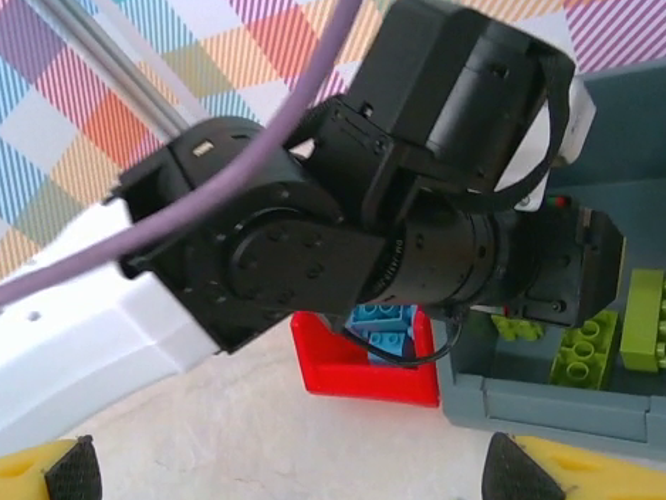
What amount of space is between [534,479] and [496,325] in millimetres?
389

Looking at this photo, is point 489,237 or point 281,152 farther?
point 489,237

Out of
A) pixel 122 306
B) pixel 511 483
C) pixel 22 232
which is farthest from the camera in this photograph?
pixel 22 232

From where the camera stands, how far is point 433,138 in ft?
0.69

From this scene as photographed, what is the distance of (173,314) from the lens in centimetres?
18.6

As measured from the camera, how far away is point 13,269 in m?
0.71

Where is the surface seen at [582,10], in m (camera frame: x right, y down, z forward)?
(0.229, -0.220, 0.535)

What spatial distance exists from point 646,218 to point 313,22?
16.02 inches

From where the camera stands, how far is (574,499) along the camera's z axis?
7.0cm

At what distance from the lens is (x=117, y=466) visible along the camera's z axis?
579mm

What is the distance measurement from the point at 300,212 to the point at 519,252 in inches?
5.49

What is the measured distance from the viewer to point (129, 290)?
0.17 meters

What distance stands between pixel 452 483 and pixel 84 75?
729 millimetres

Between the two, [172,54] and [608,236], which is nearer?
[608,236]

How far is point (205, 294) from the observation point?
188mm

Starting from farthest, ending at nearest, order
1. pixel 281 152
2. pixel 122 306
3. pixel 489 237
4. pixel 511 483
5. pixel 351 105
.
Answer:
pixel 489 237
pixel 351 105
pixel 281 152
pixel 122 306
pixel 511 483

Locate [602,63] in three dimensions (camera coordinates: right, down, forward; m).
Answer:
(0.263, -0.183, 0.571)

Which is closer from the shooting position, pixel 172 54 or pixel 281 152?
pixel 281 152

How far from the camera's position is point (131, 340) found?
0.611ft

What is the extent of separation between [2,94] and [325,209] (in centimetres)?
68.8

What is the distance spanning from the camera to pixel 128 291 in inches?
6.87

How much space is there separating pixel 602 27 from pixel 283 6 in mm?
333

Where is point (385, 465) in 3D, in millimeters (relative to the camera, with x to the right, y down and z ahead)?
(41, 170, 443)
